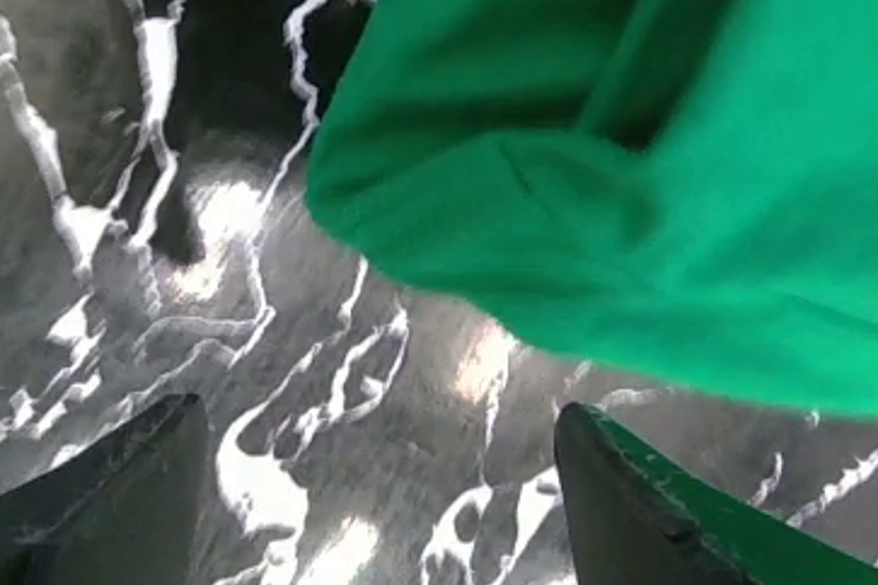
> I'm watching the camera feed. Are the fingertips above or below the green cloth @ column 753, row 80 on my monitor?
Below.
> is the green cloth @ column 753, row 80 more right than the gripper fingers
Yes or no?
Yes.
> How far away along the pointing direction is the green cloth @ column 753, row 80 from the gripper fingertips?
0.029 meters.
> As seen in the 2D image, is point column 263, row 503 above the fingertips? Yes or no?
No.
